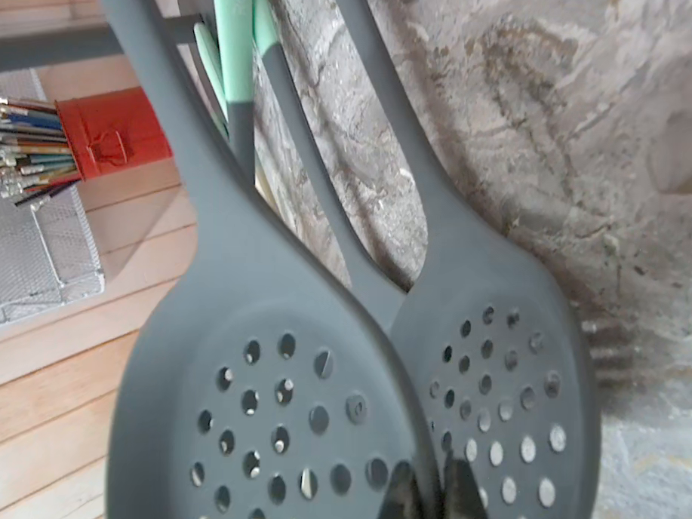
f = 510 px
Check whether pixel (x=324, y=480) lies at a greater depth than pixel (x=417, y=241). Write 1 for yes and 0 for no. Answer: 0
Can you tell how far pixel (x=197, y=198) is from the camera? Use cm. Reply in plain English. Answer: 11.0 cm.
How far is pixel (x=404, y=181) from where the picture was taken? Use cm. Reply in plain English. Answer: 20.3 cm, roughly.
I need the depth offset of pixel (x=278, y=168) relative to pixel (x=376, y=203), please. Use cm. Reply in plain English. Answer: Around 11.5 cm, I think.
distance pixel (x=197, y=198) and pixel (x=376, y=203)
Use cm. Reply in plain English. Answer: Just about 13.2 cm.
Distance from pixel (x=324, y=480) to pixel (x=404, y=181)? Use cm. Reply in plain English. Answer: About 11.6 cm, straight-line.
